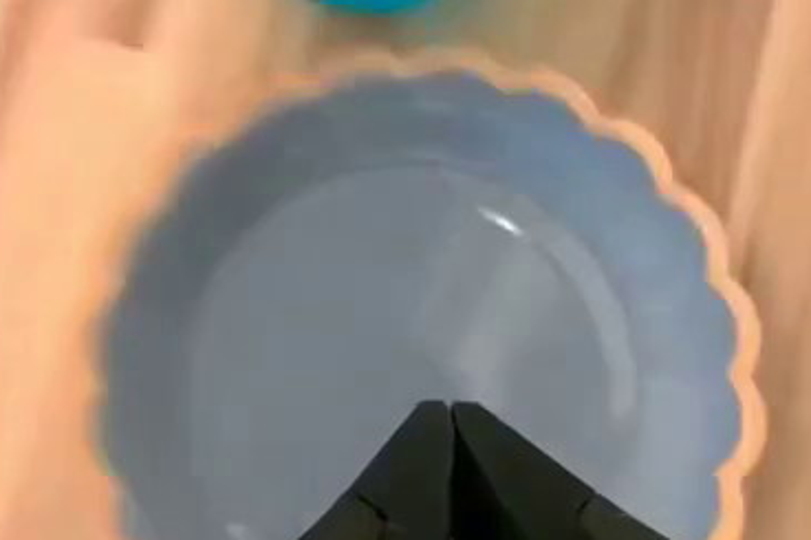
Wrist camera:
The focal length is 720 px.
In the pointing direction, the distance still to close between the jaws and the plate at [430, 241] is 0.150 m.
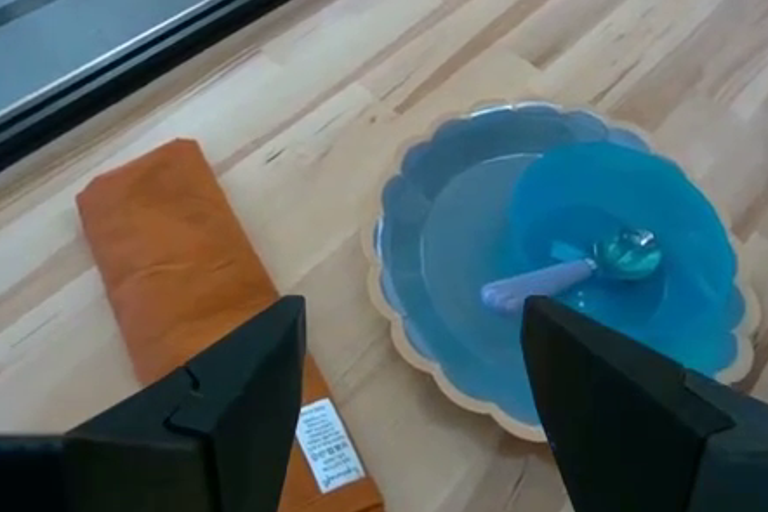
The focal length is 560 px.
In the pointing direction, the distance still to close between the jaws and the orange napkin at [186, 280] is 0.171 m.
